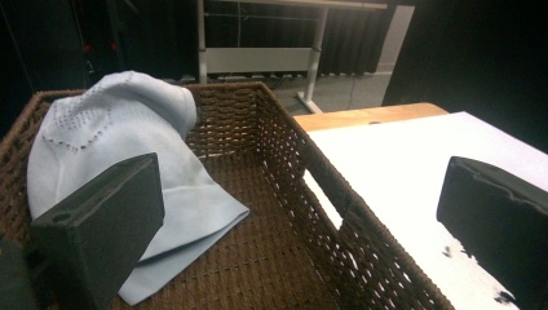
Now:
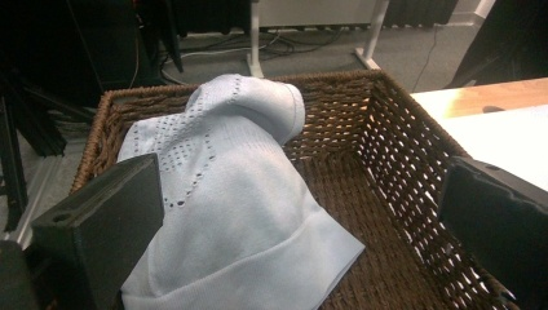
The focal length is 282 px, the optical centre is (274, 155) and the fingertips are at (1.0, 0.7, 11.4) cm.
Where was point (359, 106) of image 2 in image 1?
[249, 111]
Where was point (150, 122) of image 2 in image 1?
[66, 100]
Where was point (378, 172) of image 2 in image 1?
[269, 162]
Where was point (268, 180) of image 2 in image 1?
[156, 144]
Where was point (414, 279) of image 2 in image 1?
[286, 231]
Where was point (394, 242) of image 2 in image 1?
[276, 208]
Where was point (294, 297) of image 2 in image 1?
[175, 229]
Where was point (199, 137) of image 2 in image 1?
[102, 109]
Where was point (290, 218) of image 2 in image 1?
[175, 174]
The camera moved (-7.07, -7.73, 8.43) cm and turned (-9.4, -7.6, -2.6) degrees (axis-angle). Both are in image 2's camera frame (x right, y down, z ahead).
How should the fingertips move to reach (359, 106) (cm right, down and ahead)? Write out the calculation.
In image 1: (249, 111)
Lens distortion: small
Corrected for the turn = (249, 111) rotated by (9.4, 7.6, 2.6) degrees = (289, 62)
Parallax in x = 289 - 359 = -70 px
Pixels from centre = 289 - 274 = 15 px
Depth = (focal length · move right - pixels from centre · move ahead) / parallax = (282 · (-7.07) - 15 · 8.43) / (-70) = (-1993.74 - 126.45) / (-70) = -2120.19 / (-70) = 30.3 cm
Right of the camera ≈ 9.3 cm
Down from the camera ≈ -5.3 cm
Offset = (right, down, depth) - fingertips = (9.3, -5.3, 30.3) - (1.0, 0.7, 11.4) = (8.3, -6.0, 18.9) cm
Would closing now pinch that exact spot? no
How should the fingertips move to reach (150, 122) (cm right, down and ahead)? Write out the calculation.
In image 1: (66, 100)
Lens distortion: small
Corrected for the turn = (66, 100) rotated by (9.4, 7.6, 2.6) degrees = (114, 48)
Parallax in y = 48 - 122 = -74 px
Pixels from centre = 48 - 155 = -107 px
Depth = (focal length · move down - pixels from centre · move ahead) / parallax = (282 · (-7.73) - (-107) · 8.43) / (-74) = (-2179.86 - (-902.01)) / (-74) = -1277.85 / (-74) = 17.3 cm
Right of the camera = (x - centre x) · depth / focal length = (150 - 274) · 17.3 / 282 = -7.6 cm
Down from the camera = (y - centre y) · depth / focal length = (122 - 155) · 17.3 / 282 = -2.0 cm
Offset = (right, down, depth) - fingertips = (-7.6, -2.0, 17.3) - (1.0, 0.7, 11.4) = (-8.6, -2.7, 5.9) cm
Would closing now pinch that exact spot? no
